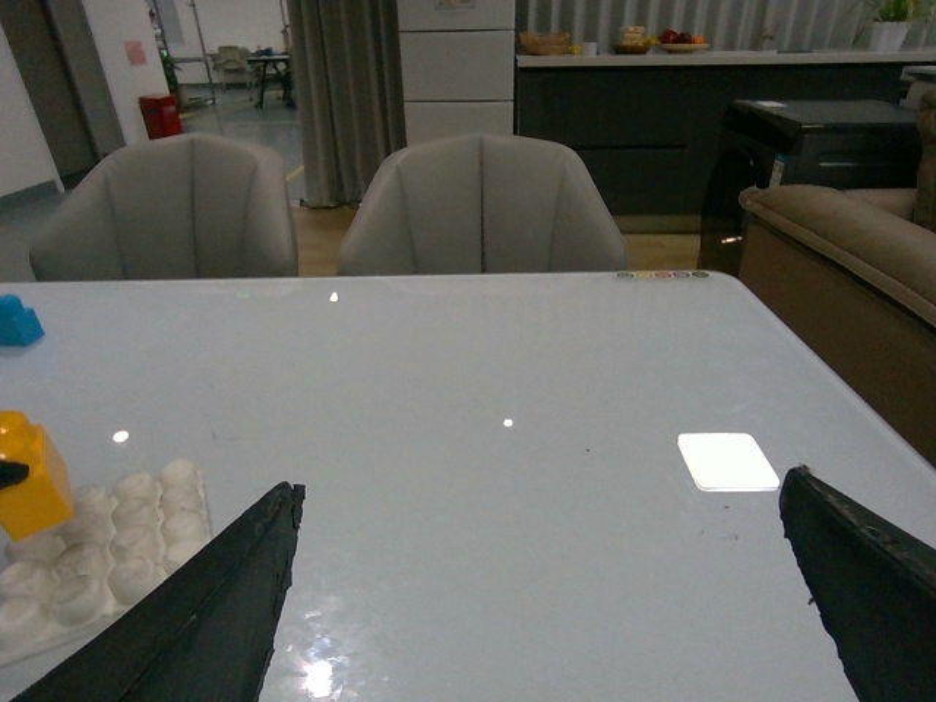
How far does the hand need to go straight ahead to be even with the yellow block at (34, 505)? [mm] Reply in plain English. Depth-wise, along the approach, the yellow block at (34, 505) lies in front of the fingers by 175 millimeters.
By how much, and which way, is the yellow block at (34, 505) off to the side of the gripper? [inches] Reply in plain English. The arm's lateral step to align the jaws with the yellow block at (34, 505) is 10.4 inches left.
